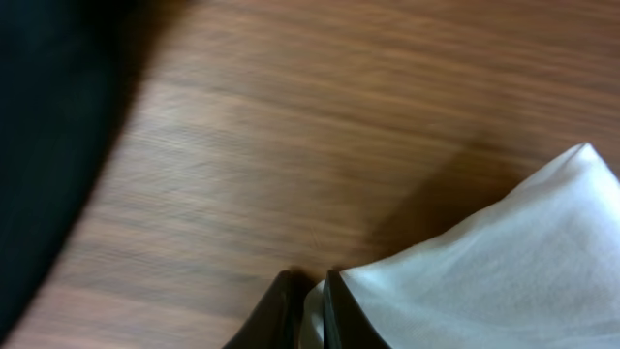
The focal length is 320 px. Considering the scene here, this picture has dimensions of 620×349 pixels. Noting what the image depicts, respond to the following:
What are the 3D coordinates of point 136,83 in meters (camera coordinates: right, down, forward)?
(-0.057, -0.030, 0.102)

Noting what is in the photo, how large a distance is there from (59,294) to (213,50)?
0.09 m

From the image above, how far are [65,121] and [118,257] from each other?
45 mm

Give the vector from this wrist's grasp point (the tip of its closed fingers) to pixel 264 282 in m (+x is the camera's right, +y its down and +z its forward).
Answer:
(-0.014, 0.001, 0.006)

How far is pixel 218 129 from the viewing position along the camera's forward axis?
102 millimetres

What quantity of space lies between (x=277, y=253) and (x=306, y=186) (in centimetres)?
2.3

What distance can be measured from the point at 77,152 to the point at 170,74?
0.04 m

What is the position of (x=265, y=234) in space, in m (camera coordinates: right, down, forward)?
(-0.014, 0.019, 0.101)

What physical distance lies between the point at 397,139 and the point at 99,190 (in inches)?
3.88

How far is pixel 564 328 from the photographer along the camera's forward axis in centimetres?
9.9

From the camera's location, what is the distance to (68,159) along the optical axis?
0.10m

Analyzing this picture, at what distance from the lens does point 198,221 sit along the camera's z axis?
101mm

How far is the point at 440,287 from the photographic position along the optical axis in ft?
0.33

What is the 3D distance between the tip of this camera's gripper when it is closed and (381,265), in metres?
0.03

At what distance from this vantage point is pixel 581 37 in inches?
4.09

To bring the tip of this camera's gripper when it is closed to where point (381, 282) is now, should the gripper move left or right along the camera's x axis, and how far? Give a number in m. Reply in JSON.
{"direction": "right", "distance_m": 0.024}

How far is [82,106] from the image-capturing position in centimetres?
9.5

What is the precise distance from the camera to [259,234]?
0.10 m

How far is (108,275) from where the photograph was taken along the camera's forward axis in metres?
0.10

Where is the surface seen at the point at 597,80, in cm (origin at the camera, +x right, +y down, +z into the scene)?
(9.5, -3.1, 10.4)

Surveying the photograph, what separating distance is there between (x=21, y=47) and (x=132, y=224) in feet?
0.19
